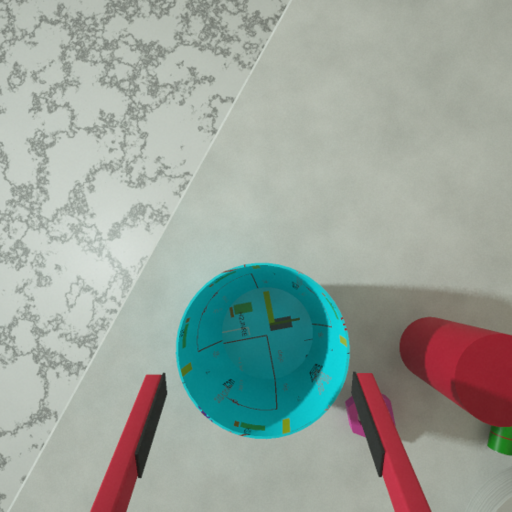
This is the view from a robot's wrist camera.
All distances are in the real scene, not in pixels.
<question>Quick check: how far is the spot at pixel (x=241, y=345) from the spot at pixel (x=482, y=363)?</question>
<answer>14.0 centimeters</answer>
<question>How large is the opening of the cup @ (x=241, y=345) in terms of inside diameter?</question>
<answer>8.2 centimeters</answer>
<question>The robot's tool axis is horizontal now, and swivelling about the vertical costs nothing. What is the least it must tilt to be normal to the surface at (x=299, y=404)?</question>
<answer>8 degrees</answer>
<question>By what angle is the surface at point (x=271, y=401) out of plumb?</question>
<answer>12 degrees</answer>
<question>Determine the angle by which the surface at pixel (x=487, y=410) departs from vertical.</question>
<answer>90 degrees</answer>
